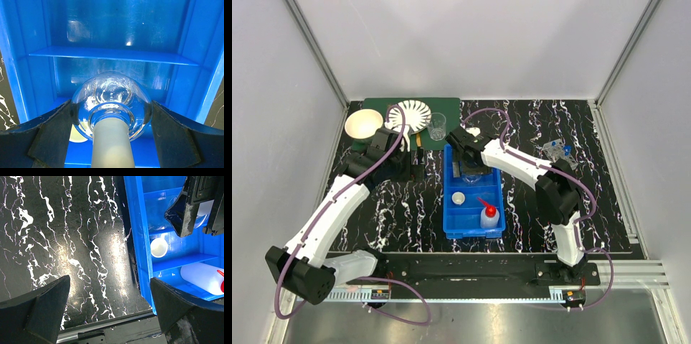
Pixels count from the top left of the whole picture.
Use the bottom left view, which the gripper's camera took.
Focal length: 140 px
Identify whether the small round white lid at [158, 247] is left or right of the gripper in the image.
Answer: Right.
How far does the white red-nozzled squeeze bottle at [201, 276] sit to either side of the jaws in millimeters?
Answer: 203 mm right.
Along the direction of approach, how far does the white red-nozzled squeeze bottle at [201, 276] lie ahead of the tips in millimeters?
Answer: Approximately 92 mm.
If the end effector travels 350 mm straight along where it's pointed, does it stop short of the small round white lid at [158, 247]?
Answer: No.
